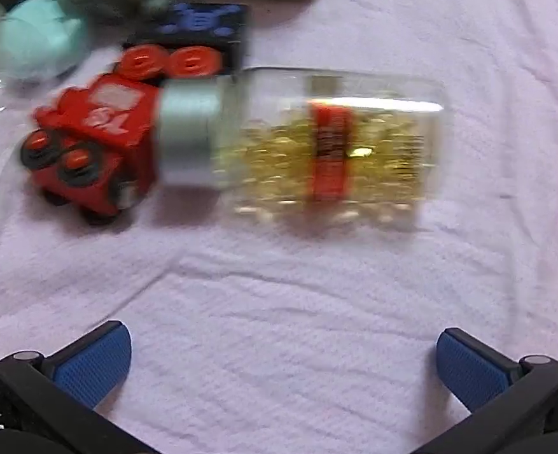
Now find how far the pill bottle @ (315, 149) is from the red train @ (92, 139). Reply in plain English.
About 7.7 cm, straight-line.

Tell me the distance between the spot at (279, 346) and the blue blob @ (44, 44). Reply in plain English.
16.8 cm or so.

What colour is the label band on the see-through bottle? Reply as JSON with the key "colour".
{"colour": "red"}

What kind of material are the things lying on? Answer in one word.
Cloth

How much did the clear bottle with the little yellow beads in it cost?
I can't tell its price from the photo.

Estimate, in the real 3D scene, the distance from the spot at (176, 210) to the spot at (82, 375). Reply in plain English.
8.0 cm

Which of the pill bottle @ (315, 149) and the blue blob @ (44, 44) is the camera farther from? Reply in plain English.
The blue blob is further.

